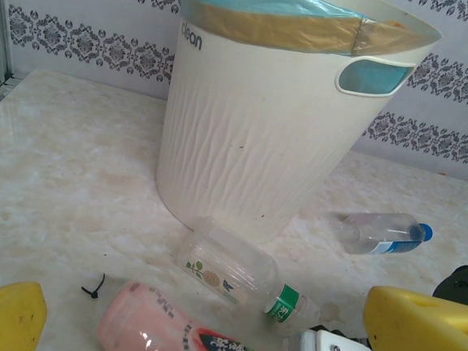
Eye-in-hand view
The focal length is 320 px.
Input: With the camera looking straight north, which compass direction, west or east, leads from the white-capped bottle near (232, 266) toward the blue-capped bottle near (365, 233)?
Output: east
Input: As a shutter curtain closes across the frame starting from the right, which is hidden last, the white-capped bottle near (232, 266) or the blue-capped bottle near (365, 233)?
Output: the white-capped bottle
